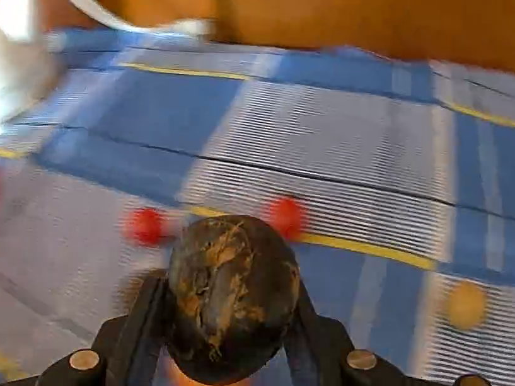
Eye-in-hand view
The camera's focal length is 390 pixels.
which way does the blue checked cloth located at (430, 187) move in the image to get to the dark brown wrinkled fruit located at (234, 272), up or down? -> down
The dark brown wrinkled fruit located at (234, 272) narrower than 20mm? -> no
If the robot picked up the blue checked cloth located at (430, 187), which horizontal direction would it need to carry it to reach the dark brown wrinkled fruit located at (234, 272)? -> left
